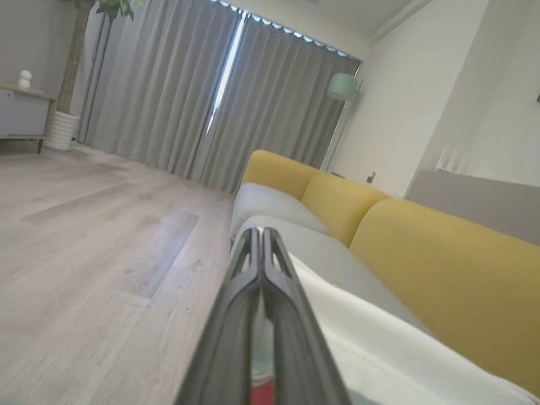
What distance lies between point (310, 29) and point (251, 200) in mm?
2534

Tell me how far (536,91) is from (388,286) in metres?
1.304

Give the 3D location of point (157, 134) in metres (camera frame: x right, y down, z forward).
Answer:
(-1.375, -0.834, 3.317)

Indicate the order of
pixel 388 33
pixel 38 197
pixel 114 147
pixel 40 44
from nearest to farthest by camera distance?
pixel 38 197 → pixel 40 44 → pixel 388 33 → pixel 114 147

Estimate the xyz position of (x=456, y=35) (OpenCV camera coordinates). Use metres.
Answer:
(1.175, -1.054, 1.765)

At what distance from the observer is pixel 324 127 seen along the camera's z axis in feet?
11.580

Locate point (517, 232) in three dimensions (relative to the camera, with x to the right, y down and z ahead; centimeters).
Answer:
(92.6, 11.1, 102.8)

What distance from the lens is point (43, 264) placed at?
96.2 cm

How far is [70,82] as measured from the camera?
2.520 m

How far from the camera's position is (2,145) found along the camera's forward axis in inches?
82.15

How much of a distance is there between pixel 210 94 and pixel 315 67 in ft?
4.276

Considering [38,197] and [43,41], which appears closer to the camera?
[38,197]

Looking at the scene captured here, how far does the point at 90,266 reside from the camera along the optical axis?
1.057m

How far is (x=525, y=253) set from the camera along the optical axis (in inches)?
28.30

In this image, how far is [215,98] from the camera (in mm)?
3319

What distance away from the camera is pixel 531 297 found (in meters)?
0.626

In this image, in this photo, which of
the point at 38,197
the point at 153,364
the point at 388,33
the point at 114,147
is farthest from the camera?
the point at 114,147

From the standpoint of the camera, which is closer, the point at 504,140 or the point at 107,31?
the point at 504,140

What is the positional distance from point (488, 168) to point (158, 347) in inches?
72.04

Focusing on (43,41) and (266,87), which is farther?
(266,87)

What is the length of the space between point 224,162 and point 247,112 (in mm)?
664

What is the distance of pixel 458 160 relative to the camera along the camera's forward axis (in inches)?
66.99

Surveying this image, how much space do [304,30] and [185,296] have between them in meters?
3.289
